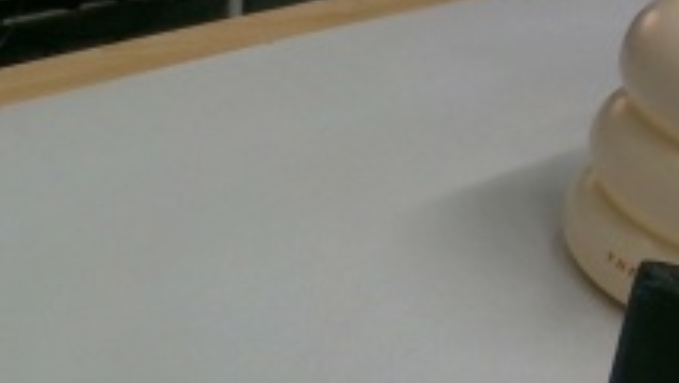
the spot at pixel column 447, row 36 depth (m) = 0.487
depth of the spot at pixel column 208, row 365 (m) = 0.226
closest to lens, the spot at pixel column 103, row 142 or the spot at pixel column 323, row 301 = spot at pixel column 323, row 301
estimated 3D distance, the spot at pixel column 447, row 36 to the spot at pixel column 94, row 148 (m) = 0.256
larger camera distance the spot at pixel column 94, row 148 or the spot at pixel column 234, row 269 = spot at pixel column 94, row 148
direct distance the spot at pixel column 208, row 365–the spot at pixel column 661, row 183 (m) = 0.157
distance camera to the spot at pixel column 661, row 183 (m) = 0.242
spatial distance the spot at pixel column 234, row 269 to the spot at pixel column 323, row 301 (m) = 0.038
